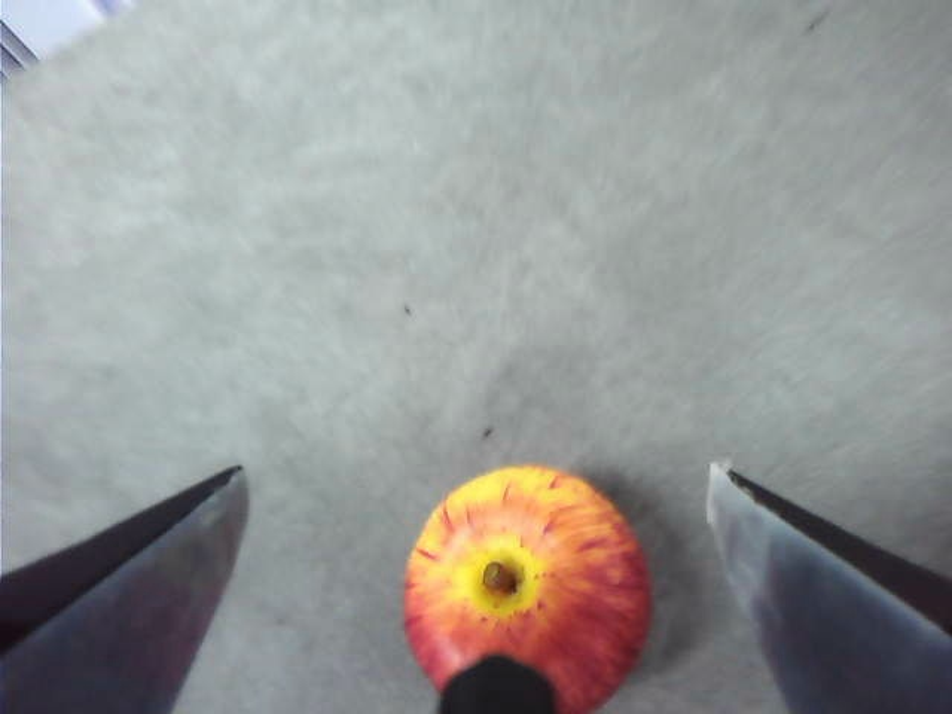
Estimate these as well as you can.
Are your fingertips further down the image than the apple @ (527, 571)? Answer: no
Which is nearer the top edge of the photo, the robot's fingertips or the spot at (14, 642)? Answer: the robot's fingertips
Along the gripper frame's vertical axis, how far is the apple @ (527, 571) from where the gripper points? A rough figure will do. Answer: down 2 in
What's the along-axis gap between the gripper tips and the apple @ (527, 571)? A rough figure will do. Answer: approx. 1 in
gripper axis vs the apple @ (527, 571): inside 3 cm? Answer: no
